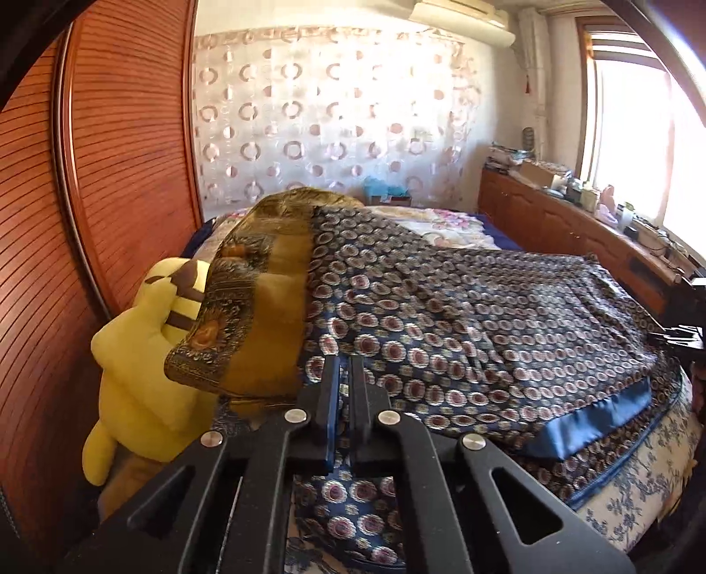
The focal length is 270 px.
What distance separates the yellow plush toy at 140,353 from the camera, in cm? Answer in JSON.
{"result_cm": 27}
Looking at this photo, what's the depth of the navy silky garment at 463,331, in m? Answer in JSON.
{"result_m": 0.22}
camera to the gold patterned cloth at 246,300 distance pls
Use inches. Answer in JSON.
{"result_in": 9}
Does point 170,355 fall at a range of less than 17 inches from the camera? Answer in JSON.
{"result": true}
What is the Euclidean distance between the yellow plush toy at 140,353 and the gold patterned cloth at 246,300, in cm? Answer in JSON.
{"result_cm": 20}
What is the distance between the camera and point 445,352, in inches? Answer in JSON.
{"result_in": 8}
